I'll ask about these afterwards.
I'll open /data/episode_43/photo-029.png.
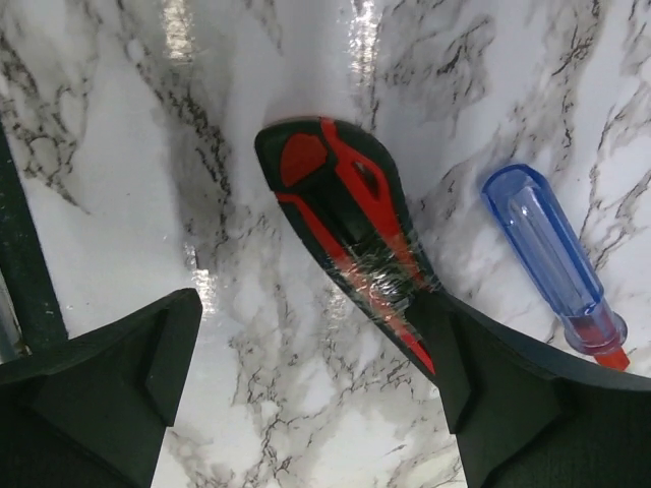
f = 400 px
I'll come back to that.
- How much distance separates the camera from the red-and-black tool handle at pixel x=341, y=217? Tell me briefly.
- Approximately 5.2 inches.
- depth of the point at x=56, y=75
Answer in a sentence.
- That's 4.7 inches.
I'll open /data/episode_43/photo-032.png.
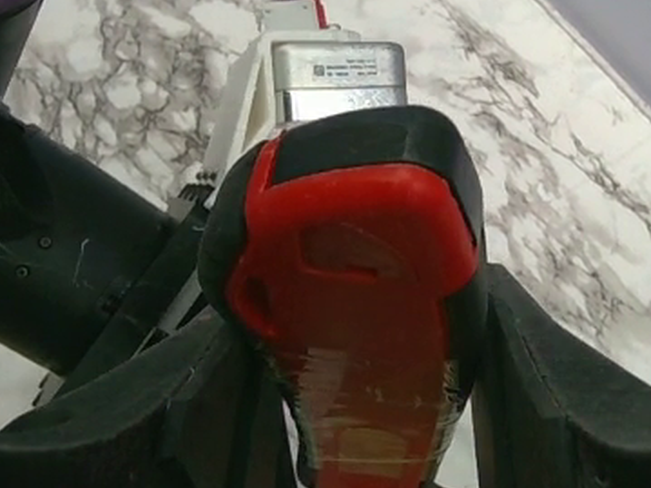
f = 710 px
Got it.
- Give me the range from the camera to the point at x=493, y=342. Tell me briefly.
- Somewhere near 4.0 inches.
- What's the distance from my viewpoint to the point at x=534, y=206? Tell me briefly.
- Maybe 19.5 inches.
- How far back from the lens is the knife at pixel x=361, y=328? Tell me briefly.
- 3.7 inches, roughly.
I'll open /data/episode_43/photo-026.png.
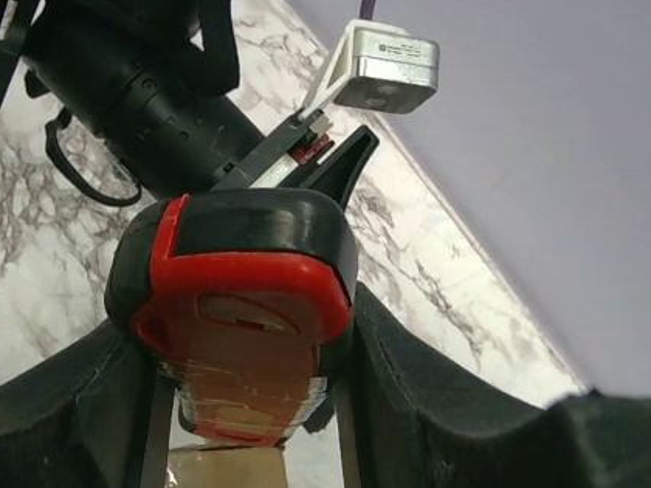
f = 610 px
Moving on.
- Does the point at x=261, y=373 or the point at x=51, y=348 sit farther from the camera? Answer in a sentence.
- My answer is the point at x=51, y=348.
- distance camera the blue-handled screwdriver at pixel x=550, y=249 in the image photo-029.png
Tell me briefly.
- Looks like 5.7 inches.
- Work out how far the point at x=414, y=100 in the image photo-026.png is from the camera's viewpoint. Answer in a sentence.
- It's roughly 11.4 inches from the lens.
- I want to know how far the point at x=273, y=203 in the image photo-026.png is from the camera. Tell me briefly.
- Roughly 3.0 inches from the viewpoint.
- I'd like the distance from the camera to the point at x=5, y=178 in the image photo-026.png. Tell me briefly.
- Around 19.3 inches.
